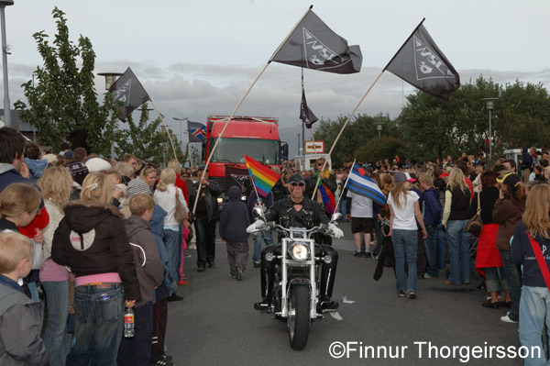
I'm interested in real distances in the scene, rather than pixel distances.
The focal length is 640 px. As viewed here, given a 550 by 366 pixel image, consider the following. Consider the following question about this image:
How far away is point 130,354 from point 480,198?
17.6ft

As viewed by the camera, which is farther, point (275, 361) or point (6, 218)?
point (275, 361)

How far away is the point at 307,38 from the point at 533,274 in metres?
7.46

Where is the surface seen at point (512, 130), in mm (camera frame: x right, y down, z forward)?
(17569, -3859, 47250)

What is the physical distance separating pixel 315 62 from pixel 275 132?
1193cm

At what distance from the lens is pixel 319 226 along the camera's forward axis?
7.46 metres

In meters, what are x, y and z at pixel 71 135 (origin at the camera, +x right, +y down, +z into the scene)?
(-4.48, -1.05, 14.12)

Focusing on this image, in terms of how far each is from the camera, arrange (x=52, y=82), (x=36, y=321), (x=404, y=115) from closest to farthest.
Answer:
(x=36, y=321) < (x=52, y=82) < (x=404, y=115)

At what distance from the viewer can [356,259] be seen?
13.9 meters

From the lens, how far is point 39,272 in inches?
210

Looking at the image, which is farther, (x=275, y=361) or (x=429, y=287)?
(x=429, y=287)

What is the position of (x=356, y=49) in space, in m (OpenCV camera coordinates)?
(1.57, -2.57, 12.39)

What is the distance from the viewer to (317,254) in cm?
732

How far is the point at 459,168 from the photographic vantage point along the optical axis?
37.7 feet

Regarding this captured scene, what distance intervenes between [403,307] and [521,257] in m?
3.19

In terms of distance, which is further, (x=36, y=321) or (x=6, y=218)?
(x=6, y=218)

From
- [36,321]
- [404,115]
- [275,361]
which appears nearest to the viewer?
[36,321]

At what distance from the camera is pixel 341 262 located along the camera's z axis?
13281mm

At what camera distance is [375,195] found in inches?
369

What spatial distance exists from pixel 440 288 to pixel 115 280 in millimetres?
6793

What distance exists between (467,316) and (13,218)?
5.86 m

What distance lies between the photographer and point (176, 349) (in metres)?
6.80

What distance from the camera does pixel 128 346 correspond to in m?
5.87
